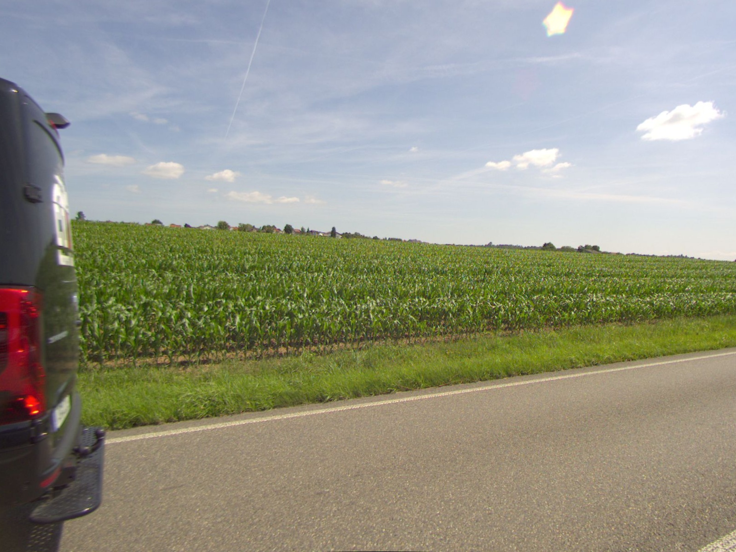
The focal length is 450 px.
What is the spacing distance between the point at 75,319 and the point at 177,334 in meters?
0.42

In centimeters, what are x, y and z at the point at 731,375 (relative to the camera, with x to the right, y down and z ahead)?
(590, 155, 715)

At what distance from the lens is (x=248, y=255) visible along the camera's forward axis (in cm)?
249

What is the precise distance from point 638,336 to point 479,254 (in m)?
26.4

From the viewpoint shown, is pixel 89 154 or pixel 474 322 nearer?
pixel 89 154

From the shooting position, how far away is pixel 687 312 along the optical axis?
50.5 feet

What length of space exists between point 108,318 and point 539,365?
277 inches

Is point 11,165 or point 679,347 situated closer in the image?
point 11,165

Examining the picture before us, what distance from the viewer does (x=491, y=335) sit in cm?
1104

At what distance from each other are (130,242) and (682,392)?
22.8 ft

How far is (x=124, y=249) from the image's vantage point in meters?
2.18

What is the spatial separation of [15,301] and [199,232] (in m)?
0.81

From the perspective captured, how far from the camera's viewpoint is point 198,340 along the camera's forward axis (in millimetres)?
2326

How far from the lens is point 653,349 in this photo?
949 centimetres

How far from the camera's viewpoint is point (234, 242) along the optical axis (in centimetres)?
245

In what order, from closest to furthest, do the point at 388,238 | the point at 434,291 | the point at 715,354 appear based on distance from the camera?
the point at 715,354, the point at 434,291, the point at 388,238

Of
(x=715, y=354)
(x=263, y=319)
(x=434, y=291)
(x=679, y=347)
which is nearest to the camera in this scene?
(x=263, y=319)

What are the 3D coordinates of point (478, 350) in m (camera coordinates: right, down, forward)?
(2.37, 1.53, 9.62)

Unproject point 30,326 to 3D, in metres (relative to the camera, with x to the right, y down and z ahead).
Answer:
(-1.44, 0.21, 1.98)

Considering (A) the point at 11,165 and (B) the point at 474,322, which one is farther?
(B) the point at 474,322

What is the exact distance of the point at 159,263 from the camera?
2259 millimetres

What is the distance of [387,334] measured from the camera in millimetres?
10013

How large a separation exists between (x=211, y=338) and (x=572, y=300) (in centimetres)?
1443
